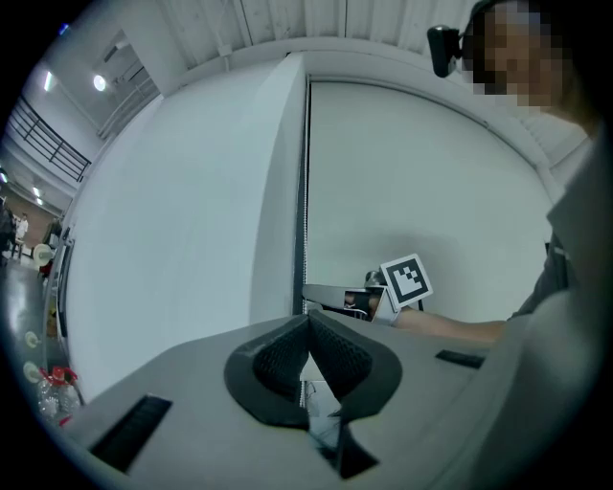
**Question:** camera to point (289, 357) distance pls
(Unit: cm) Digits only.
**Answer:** 7.4

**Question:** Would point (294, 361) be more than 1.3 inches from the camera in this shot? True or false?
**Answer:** true

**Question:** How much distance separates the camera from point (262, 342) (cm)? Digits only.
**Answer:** 6.2

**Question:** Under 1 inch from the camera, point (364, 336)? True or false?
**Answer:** false

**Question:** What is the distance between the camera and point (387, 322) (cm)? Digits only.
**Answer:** 17.1

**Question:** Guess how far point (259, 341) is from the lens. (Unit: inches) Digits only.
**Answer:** 2.5

